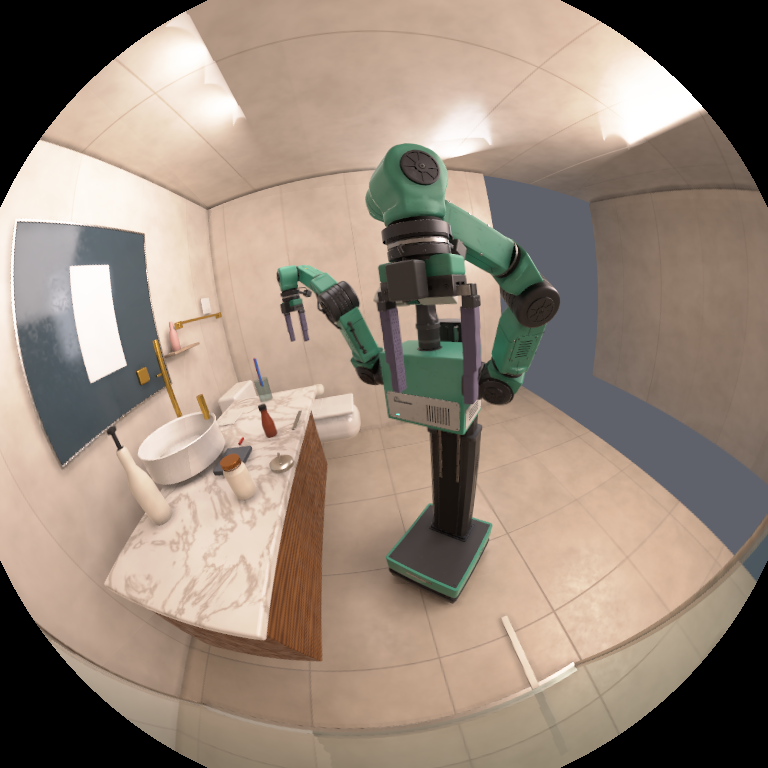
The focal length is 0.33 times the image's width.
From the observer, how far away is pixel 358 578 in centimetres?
113.2

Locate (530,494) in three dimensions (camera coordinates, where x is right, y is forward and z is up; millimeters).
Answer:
(1037, 1480, -782)

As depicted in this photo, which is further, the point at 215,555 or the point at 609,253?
the point at 609,253

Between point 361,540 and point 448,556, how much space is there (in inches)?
24.69

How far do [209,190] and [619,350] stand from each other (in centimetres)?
496.5

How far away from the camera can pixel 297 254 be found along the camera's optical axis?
1.983 meters

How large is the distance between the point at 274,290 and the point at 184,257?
0.895 metres

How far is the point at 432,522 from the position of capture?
1.198 metres

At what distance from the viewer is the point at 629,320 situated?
6.987 feet

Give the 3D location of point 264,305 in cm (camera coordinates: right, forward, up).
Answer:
(-110.1, 209.4, 72.3)

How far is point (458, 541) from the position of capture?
1.059m

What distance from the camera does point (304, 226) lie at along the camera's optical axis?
1.900 m

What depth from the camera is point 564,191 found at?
1.974 metres

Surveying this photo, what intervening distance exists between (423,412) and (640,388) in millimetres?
3527

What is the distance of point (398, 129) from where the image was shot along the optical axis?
1.154m

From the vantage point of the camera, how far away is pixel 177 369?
1346 millimetres

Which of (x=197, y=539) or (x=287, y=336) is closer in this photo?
(x=197, y=539)

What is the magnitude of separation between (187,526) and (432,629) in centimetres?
113.7

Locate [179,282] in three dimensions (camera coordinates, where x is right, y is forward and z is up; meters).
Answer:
(-1.536, 1.372, 0.763)

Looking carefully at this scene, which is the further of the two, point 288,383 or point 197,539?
point 288,383

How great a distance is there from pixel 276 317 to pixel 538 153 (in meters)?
2.877

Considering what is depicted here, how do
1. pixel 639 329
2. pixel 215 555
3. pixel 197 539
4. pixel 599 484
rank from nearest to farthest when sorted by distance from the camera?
pixel 215 555 < pixel 197 539 < pixel 599 484 < pixel 639 329

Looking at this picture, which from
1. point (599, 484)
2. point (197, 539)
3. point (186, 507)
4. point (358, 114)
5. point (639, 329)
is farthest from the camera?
point (639, 329)
